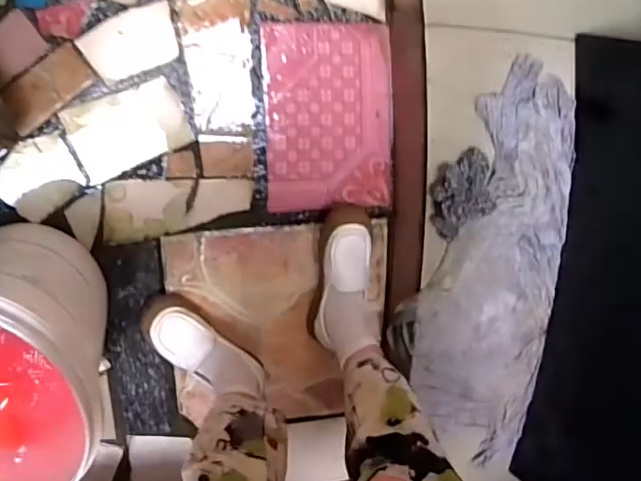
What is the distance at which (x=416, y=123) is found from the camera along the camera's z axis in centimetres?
83.7

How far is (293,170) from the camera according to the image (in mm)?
910

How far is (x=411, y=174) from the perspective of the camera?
2.870 feet

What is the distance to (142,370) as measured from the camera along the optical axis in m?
0.93

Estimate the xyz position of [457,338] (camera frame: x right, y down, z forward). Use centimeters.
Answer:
(23.5, 15.6, 94.1)

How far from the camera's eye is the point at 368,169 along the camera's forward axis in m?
0.94

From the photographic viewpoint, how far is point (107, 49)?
0.78m

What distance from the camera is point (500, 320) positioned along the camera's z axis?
948mm

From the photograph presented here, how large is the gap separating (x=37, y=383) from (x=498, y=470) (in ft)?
2.94

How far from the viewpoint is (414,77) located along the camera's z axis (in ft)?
2.70

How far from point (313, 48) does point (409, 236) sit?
0.32 meters

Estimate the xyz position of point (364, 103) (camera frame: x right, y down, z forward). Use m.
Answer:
(0.077, -0.215, 0.900)

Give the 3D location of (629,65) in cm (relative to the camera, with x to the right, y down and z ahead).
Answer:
(52.3, -28.4, 81.9)

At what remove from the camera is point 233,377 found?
891 millimetres
